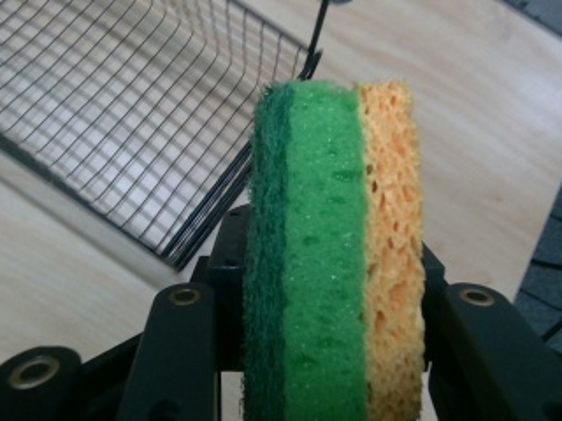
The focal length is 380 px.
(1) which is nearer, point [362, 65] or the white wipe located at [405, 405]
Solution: No white wipe visible.
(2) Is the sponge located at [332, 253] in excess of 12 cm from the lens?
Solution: No.
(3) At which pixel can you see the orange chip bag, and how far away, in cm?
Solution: No orange chip bag visible.
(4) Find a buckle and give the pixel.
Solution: Buckle not visible.
